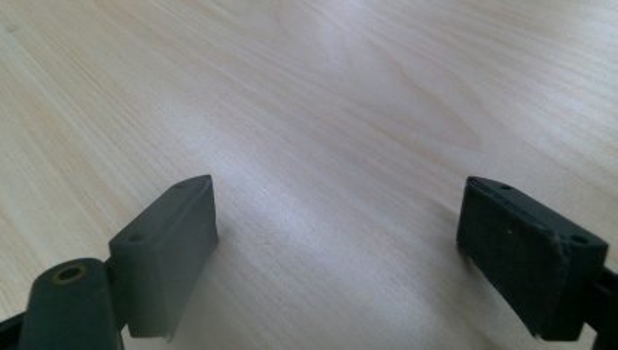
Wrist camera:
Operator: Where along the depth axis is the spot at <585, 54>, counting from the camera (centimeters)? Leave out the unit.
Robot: 14.5
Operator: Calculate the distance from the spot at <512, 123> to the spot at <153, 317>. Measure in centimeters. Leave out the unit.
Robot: 13.8
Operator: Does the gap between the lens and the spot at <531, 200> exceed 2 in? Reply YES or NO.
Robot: YES.
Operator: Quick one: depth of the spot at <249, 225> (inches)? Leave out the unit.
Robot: 4.2
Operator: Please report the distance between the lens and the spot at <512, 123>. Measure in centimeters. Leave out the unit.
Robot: 12.6
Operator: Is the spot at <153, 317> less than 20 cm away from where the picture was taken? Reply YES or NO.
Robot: YES.
